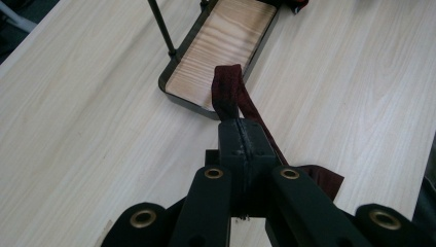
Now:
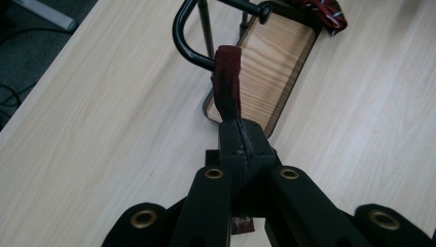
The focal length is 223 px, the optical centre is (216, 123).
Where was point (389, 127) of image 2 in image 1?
[358, 97]
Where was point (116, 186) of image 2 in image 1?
[66, 171]
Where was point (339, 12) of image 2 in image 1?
out of view
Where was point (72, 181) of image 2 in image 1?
[19, 167]
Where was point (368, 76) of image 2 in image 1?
[334, 49]
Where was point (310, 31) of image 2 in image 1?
[273, 9]
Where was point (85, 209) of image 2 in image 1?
[29, 197]
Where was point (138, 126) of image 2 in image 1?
[95, 107]
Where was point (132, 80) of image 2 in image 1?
[93, 64]
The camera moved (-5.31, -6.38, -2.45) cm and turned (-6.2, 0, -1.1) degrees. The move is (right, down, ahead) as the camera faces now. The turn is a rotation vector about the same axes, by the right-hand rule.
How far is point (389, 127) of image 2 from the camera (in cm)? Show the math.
Same point in image 1: (358, 97)
Lens distortion: small
Corrected for the turn = (358, 97) rotated by (6.2, 0, 1.1) degrees = (361, 75)
Shift in y = 75 - 127 = -52 px
Pixels from centre = 75 - 123 = -48 px
Depth = (focal length · move down - pixels from centre · move ahead) / shift = (223 · (-6.38) - (-48) · (-2.45)) / (-52) = (-1422.74 - 117.6) / (-52) = -1540.34 / (-52) = 29.6 cm
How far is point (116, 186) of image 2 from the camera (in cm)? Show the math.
Same point in image 1: (66, 171)
Lens distortion: small
Corrected for the turn = (66, 171) rotated by (6.2, 0, 1.1) degrees = (68, 143)
Shift in x = 68 - 116 = -48 px
Pixels from centre = 68 - 216 = -148 px
Depth = (focal length · move right - pixels from centre · move ahead) / shift = (223 · (-5.31) - (-148) · (-2.45)) / (-48) = (-1184.13 - 362.6) / (-48) = -1546.73 / (-48) = 32.2 cm
